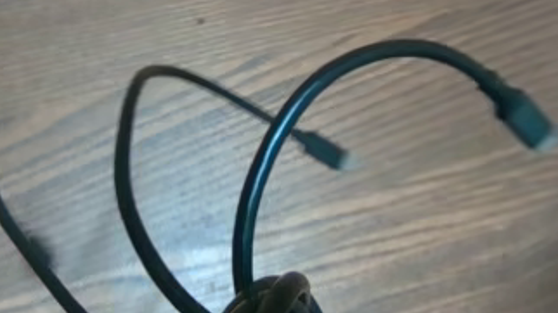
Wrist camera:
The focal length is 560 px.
Using depth, how far is the spot at pixel [246, 127] from the spot at pixel [151, 300]? [centimetres] roughly 14 centimetres
How far is the spot at pixel [151, 300] beyond the spot at pixel [286, 291] as seen from the camera? [centimetres] roughly 23 centimetres
What's the range from the camera to the spot at pixel [463, 251]? [centimetres] roughly 41 centimetres
I want the one farther from the camera, the spot at pixel [531, 220] or the spot at pixel [77, 158]. the spot at pixel [531, 220]
For this image, determine the depth of the spot at pixel [116, 6]. [centimetres] roughly 41 centimetres
depth from camera for the spot at pixel [246, 127]
[centimetres] roughly 40 centimetres
